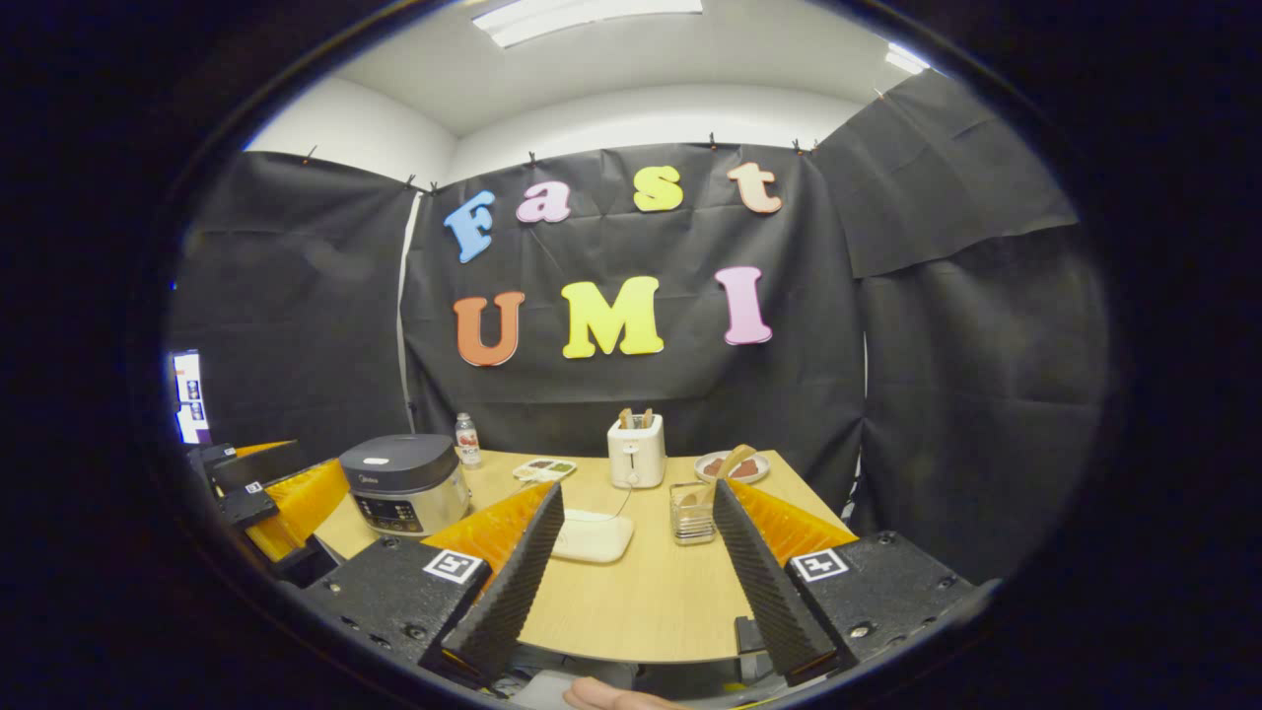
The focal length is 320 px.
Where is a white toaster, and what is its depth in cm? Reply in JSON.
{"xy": [637, 445], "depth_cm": 73.9}
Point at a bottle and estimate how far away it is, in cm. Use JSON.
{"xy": [466, 435], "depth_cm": 85.2}
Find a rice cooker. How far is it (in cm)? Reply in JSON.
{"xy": [409, 491], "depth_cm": 39.9}
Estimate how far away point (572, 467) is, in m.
0.874
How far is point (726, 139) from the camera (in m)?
1.150
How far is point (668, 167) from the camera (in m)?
1.142
